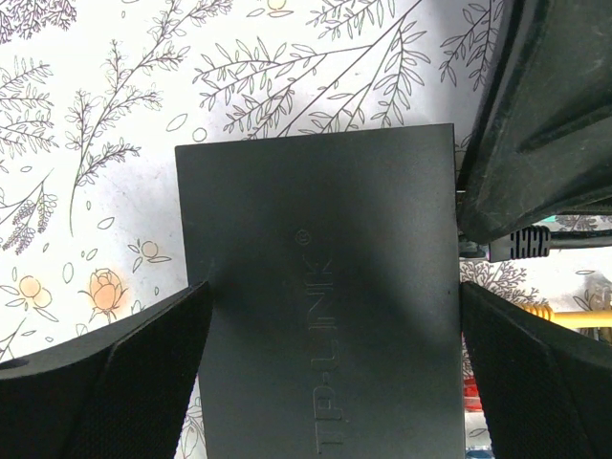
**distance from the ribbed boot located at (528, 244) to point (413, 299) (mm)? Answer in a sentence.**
The estimated distance from point (413, 299) to the ribbed boot located at (528, 244) is 48 mm.

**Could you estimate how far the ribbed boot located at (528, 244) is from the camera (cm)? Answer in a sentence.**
The z-distance from the camera to the ribbed boot located at (528, 244) is 14.2 cm.

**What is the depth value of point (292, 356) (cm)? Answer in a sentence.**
In camera coordinates, point (292, 356) has a depth of 14.7 cm.

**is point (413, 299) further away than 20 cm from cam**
no

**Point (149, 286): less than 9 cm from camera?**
no

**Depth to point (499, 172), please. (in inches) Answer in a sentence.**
From the lens, point (499, 172) is about 4.7 in away.

